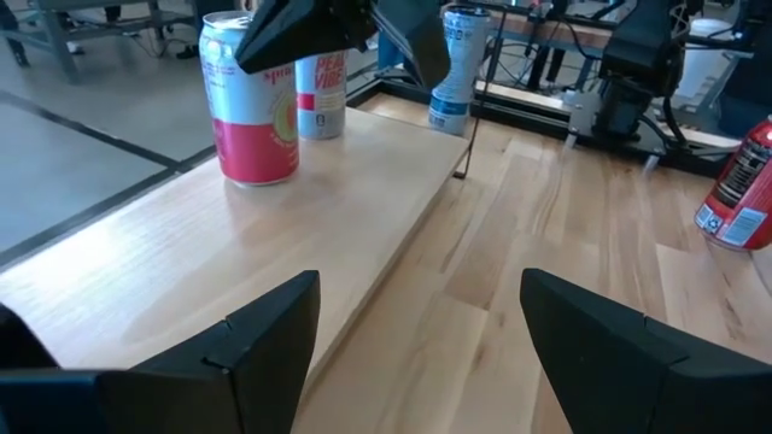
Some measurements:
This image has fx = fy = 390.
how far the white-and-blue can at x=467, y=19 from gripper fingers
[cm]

44.2cm.

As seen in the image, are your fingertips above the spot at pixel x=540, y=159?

No.

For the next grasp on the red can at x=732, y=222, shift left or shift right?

Right.

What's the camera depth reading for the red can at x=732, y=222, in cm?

37.8cm.

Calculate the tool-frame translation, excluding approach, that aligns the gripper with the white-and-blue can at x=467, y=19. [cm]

Right 8.1cm, up 12.2cm.

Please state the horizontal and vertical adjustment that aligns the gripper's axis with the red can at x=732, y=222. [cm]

Right 32.5cm, down 7.5cm.

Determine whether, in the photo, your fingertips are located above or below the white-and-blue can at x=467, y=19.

Below.

